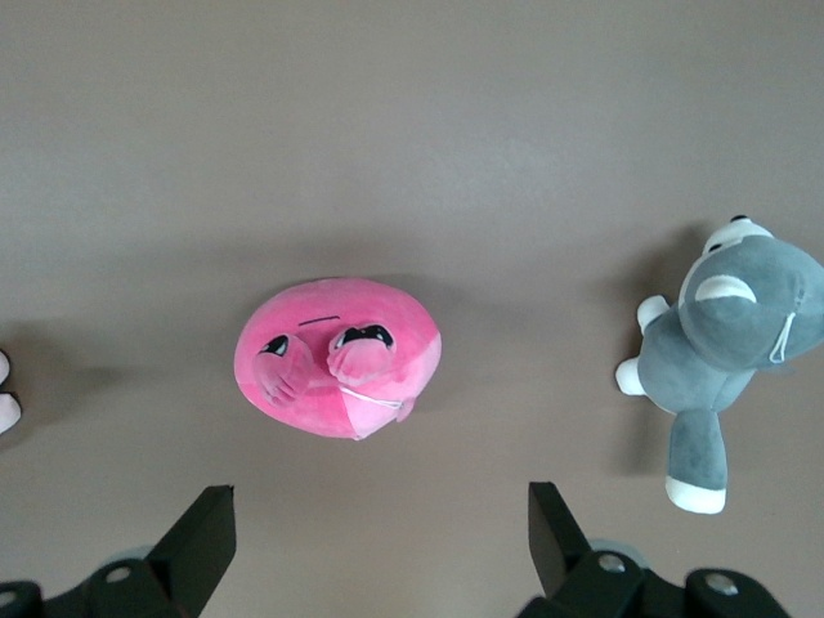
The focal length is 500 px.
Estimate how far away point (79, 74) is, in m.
0.483
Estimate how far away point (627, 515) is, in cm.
59.4
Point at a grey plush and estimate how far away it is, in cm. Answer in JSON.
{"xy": [720, 348], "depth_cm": 42.1}
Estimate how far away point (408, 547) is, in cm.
60.0
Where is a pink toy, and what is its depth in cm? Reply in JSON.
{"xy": [339, 358], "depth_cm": 35.6}
